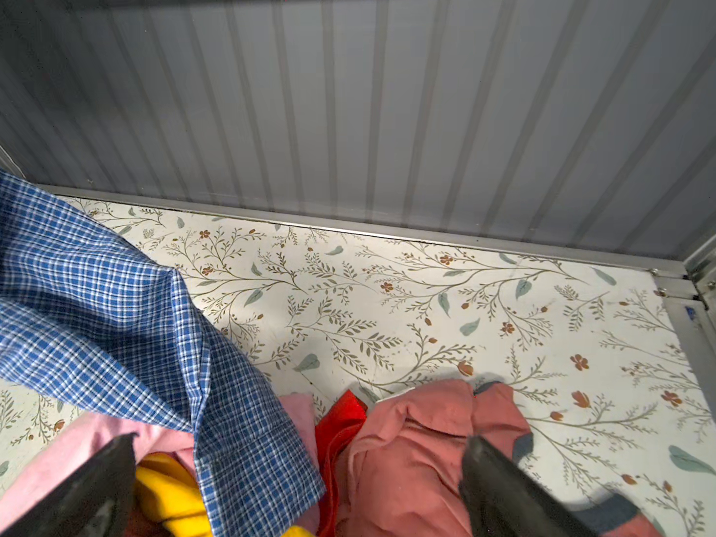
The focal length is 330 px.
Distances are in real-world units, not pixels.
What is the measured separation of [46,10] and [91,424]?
1.684 feet

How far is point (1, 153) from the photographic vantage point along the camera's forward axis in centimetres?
55.9

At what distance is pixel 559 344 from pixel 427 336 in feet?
0.45

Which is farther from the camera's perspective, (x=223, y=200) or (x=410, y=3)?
(x=223, y=200)

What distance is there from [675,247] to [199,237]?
649 millimetres

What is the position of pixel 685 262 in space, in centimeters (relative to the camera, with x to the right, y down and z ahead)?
(40.9, -0.7, 50.2)

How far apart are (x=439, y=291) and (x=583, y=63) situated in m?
0.25

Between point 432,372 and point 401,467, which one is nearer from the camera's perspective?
point 401,467

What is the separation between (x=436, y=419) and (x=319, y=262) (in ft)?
0.79

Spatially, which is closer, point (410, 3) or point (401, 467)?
point (401, 467)

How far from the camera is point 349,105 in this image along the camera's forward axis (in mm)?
410

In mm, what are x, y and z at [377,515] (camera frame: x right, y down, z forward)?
(13, 180, 266)

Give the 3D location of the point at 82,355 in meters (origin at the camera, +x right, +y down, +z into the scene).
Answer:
(-0.114, 0.034, 0.119)

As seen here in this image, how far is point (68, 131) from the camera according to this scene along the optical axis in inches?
19.79

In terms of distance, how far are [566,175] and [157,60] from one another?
1.745ft

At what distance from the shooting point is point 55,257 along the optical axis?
0.14 meters

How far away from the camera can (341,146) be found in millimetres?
453

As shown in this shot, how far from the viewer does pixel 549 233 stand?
0.51 metres

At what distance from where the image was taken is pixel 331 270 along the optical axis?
0.46 m

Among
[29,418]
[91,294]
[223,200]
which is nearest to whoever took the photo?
[91,294]

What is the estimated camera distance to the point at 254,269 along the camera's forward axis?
45.9 cm

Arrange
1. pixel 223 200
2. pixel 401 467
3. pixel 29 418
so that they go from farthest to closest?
pixel 223 200 > pixel 29 418 > pixel 401 467

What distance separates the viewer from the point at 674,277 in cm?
49.4
